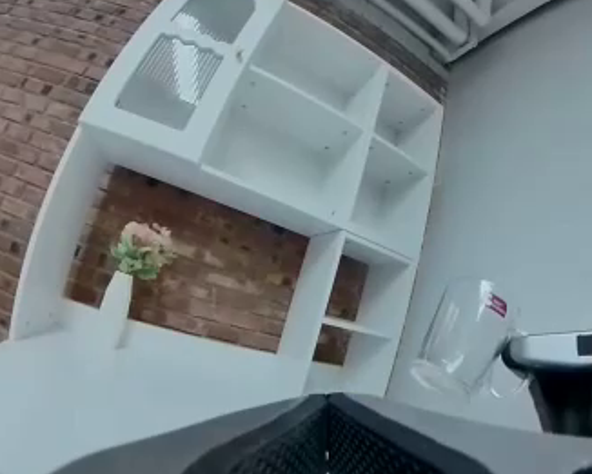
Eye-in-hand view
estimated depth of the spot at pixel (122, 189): 83 centimetres.
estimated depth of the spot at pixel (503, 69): 113 centimetres.
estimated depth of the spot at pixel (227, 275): 93 centimetres.
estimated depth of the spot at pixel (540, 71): 92 centimetres.
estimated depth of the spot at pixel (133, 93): 58 centimetres.
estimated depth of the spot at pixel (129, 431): 65 centimetres.
